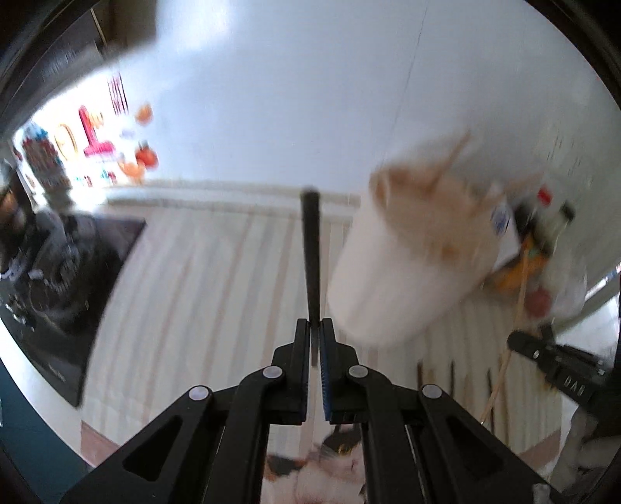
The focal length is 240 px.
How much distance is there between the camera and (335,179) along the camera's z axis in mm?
400

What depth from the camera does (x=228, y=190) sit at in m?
0.44

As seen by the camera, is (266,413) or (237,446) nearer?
(237,446)

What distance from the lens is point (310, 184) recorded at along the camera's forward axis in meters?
0.41

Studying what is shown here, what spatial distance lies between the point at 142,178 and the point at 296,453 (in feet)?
1.97

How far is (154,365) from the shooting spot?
0.895ft

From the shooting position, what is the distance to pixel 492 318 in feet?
1.23

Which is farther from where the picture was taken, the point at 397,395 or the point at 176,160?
the point at 176,160

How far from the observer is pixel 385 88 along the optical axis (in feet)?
0.83

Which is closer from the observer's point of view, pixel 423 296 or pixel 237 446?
pixel 237 446

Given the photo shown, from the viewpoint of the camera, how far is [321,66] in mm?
239

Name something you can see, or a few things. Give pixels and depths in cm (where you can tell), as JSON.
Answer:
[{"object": "black chopstick", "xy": [311, 248]}, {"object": "white utensil cup", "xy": [404, 279], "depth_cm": 21.4}, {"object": "black stovetop", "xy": [58, 279]}]

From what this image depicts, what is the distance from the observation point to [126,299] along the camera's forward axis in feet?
1.05

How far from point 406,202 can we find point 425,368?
0.26 m

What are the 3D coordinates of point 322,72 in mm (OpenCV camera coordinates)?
(14, -259, 246)

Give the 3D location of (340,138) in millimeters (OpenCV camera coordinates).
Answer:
(44, -195, 332)

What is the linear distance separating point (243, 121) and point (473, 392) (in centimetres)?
58.9

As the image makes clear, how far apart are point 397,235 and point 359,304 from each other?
0.13 m
